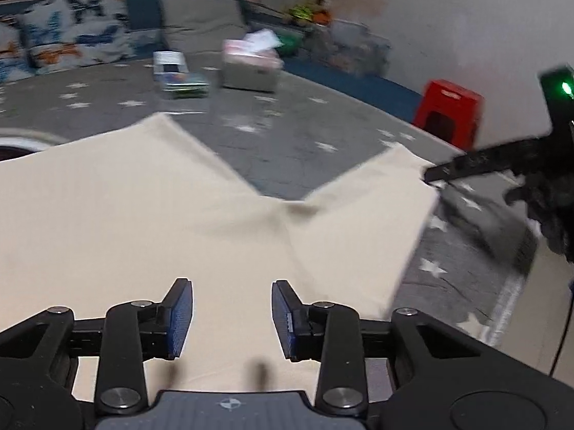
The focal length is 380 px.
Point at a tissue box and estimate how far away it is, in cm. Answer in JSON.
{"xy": [248, 70], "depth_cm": 55.1}
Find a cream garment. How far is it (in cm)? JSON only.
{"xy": [91, 225], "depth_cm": 25.9}
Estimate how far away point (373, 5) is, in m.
2.024
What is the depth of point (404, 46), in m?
1.968
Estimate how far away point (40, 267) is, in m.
0.216
